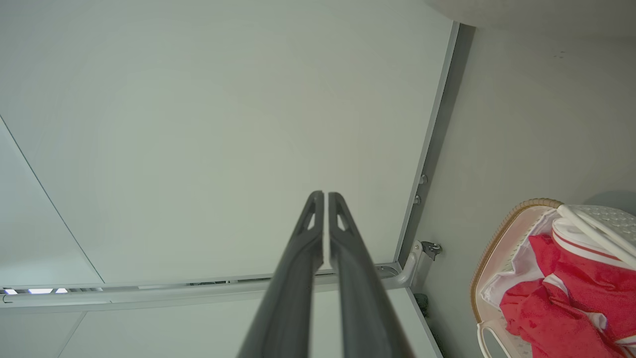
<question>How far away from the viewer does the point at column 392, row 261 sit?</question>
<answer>1.027m</answer>
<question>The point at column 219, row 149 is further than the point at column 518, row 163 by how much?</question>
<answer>0.164m</answer>
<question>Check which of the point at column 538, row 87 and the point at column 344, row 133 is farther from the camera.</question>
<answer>The point at column 344, row 133</answer>
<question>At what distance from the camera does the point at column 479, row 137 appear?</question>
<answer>0.631m</answer>
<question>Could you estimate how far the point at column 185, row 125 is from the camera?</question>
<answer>0.640m</answer>
